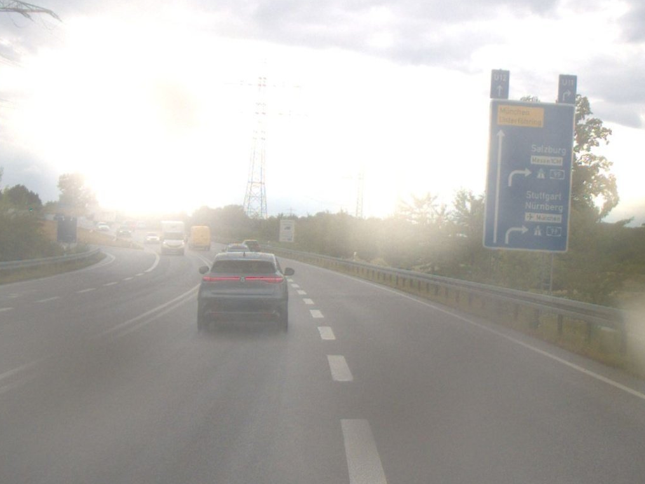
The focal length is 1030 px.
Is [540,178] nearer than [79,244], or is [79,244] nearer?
[540,178]

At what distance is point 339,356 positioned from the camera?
15.5 m

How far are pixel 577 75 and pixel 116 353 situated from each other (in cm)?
2215

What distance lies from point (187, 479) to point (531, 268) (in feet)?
138

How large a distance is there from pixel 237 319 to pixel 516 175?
1671 centimetres

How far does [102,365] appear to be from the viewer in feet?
46.0

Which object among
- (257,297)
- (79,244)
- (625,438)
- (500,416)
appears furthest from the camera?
(79,244)

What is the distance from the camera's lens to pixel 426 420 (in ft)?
31.1

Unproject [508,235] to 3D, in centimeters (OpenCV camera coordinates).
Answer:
(603, -22, 3306)

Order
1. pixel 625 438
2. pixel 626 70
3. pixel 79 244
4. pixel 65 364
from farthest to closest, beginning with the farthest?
pixel 79 244
pixel 626 70
pixel 65 364
pixel 625 438

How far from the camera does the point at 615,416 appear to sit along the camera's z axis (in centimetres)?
998

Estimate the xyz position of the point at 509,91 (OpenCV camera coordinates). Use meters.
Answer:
(6.07, -4.64, 33.05)

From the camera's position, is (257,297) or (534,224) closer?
(257,297)

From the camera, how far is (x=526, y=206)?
109 ft

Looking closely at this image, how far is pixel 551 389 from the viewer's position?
11824 millimetres

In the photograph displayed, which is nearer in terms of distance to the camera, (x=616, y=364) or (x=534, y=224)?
(x=616, y=364)

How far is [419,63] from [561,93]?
471cm

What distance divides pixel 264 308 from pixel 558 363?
6052mm

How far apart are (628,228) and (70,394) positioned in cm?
3106

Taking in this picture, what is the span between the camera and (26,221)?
63123 mm

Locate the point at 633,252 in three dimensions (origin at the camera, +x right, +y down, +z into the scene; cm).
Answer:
(996, 33, 3262)

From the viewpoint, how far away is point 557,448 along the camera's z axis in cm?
817

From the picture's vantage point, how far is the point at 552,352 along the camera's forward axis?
16.3 m
